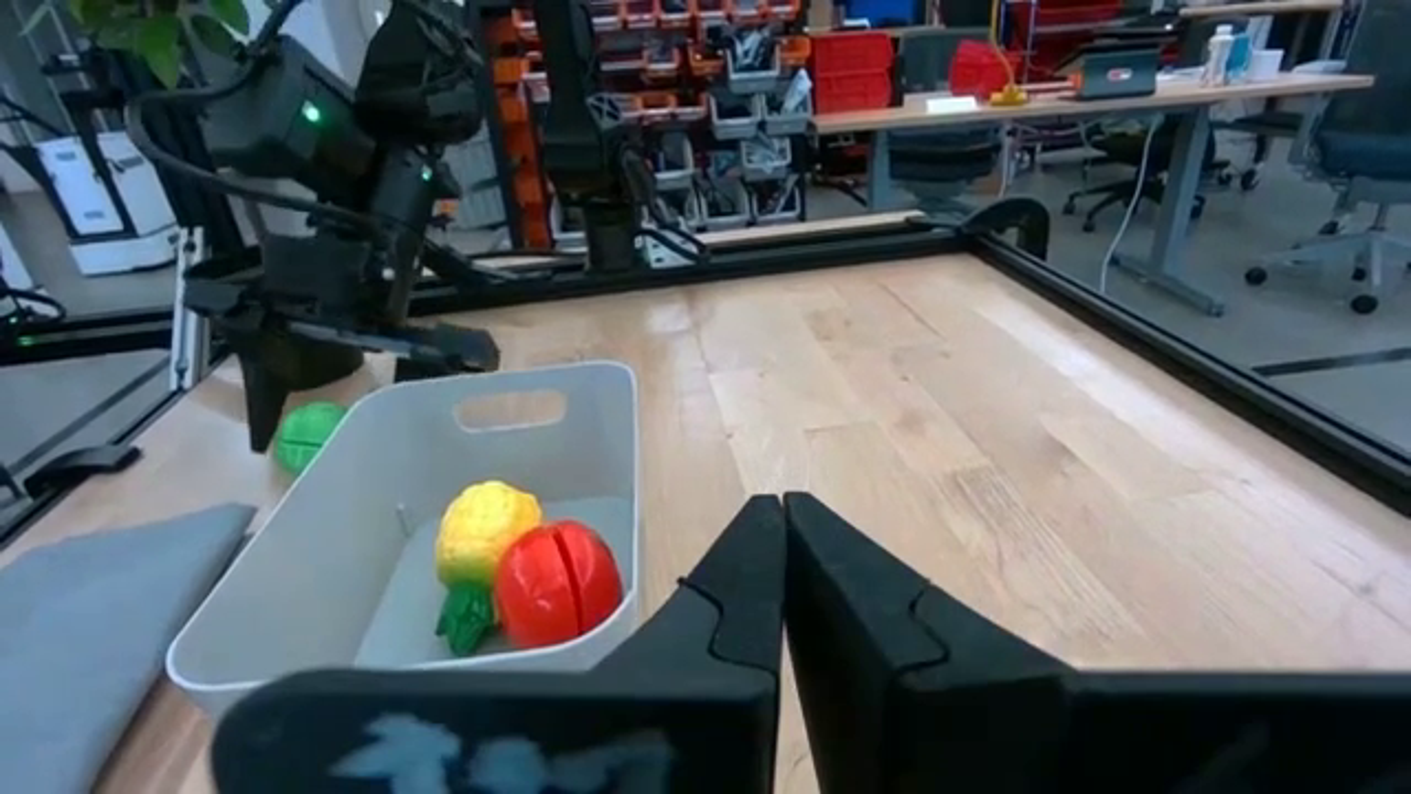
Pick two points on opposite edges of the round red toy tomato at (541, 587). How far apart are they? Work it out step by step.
Actual span: about 4.7 cm
Endpoints: (497, 602), (614, 563)
Span in the image = sqrt((614 - 497)^2 + (602 - 563)^2) = 123 px
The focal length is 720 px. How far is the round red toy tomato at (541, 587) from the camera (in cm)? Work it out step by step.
Depth = focal length * actual span / span in the image = 720 * 4.7 / 123 = 27.5 cm
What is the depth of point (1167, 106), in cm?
238.2
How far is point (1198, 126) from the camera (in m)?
2.70
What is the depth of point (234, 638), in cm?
23.3
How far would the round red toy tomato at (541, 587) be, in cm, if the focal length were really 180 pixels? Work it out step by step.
Depth = focal length * actual span / span in the image = 180 * 4.7 / 123 = 6.9 cm
